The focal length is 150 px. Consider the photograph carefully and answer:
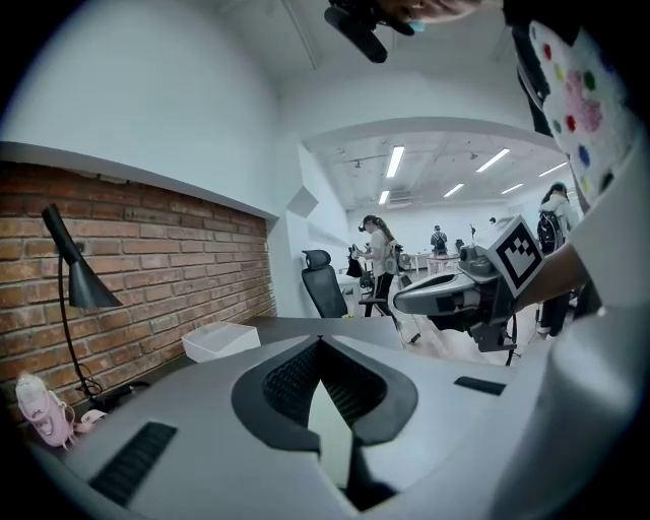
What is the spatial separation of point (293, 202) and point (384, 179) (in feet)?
13.029

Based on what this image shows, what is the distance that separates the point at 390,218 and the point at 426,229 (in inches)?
49.71

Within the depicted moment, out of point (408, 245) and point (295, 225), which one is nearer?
point (295, 225)

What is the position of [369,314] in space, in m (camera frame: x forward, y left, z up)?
(1.393, -0.440, -0.523)

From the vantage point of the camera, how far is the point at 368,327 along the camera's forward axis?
632 millimetres

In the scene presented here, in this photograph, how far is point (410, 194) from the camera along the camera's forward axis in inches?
179.80

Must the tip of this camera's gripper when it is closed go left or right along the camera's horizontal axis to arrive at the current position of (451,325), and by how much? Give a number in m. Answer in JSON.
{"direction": "right", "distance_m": 0.181}

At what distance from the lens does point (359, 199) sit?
16.254 ft

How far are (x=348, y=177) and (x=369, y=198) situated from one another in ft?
4.766

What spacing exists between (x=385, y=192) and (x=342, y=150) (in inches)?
94.89

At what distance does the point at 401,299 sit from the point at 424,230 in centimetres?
555.0

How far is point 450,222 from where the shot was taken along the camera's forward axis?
4261 mm

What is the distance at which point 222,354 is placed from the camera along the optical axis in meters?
0.379

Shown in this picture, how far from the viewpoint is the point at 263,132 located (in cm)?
95.2

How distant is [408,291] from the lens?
0.629 feet

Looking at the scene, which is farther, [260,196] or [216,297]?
[260,196]

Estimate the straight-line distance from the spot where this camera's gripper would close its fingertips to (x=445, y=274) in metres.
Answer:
0.193

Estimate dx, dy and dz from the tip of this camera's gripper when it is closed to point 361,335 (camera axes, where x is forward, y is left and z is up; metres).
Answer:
(0.463, -0.144, -0.253)

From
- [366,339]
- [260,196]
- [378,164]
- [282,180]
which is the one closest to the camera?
[366,339]

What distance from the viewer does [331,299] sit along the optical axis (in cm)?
126.0

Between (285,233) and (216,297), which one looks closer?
(216,297)

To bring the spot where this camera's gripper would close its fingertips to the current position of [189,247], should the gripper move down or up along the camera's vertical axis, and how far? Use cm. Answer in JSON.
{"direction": "up", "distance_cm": 11.1}

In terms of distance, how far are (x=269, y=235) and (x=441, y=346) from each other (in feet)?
6.815

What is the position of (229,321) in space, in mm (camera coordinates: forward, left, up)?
(726, 513, -335)

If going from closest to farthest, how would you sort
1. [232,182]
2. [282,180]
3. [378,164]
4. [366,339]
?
[366,339]
[232,182]
[282,180]
[378,164]

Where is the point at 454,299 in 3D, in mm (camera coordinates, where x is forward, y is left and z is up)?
(144, -153, -46)

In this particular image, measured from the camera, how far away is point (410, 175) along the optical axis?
379.1 cm
